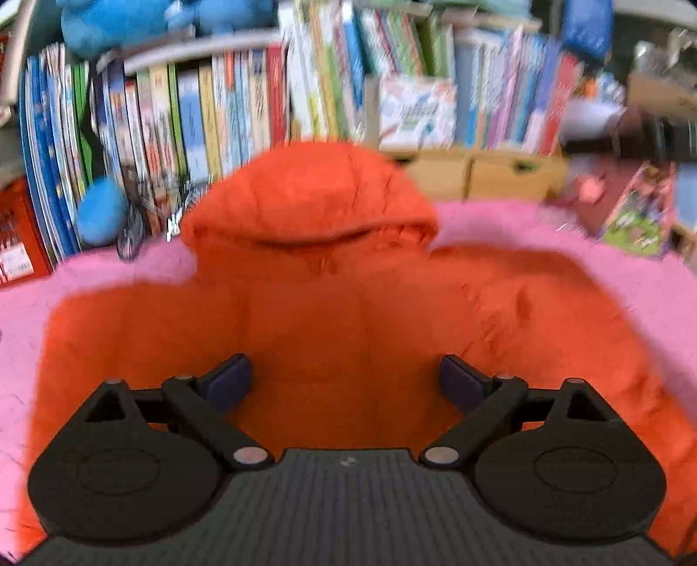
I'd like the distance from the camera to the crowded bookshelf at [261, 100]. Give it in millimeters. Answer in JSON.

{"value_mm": 335}

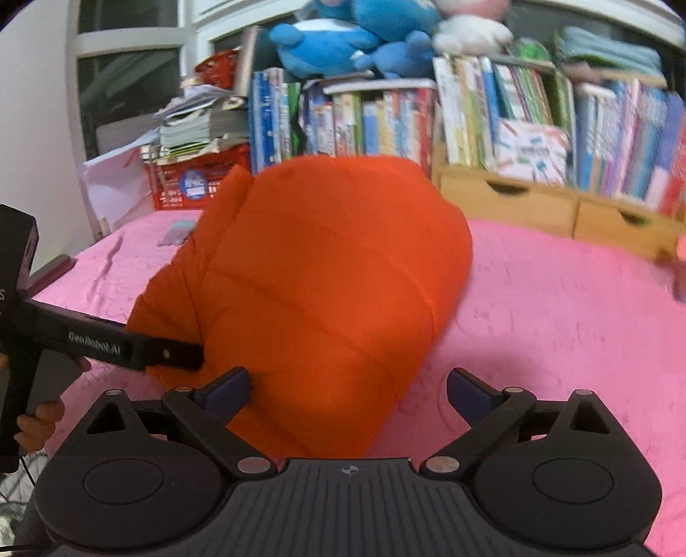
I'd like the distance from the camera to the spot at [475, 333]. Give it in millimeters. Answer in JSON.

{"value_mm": 273}

